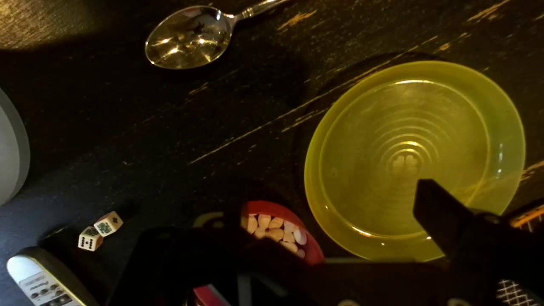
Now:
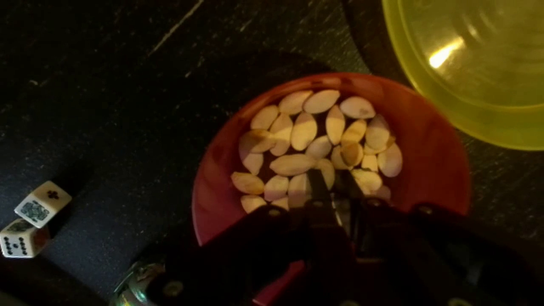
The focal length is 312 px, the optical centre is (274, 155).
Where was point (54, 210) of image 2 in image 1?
[114, 229]
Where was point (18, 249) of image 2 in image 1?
[87, 244]
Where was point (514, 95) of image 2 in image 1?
[376, 228]
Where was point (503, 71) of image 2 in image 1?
[371, 215]
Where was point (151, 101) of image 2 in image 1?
[182, 185]
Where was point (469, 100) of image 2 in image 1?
[351, 224]
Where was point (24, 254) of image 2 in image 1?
[89, 248]
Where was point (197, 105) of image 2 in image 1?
[206, 193]
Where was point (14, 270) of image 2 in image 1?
[74, 253]
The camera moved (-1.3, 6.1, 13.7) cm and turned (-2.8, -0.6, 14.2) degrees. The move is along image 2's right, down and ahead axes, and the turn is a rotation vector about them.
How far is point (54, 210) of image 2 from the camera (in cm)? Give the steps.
Match in image 1: (114, 229)
Lens distortion: small
Corrected for the turn = (114, 229) rotated by (2.8, 0.6, -14.2) degrees = (141, 249)
Disparity in x = 141 − 54 = 87 px
Pixels from centre = 141 − 274 = -133 px
Depth = (focal length × move right − pixels from centre × move ahead) / disparity = (312 × (-1.3) − (-133) × 13.7) / 87 = (-405.6 − (-1822.1)) / 87 = 1416.5 / 87 = 16.3 cm
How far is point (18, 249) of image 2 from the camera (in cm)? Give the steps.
Match in image 1: (87, 244)
Lens distortion: small
Corrected for the turn = (87, 244) rotated by (2.8, 0.6, -14.2) degrees = (119, 269)
Disparity in x = 119 − 18 = 101 px
Pixels from centre = 119 − 274 = -155 px
Depth = (focal length × move right − pixels from centre × move ahead) / disparity = (312 × (-1.3) − (-155) × 13.7) / 101 = (-405.6 − (-2123.5)) / 101 = 1717.9 / 101 = 17.0 cm
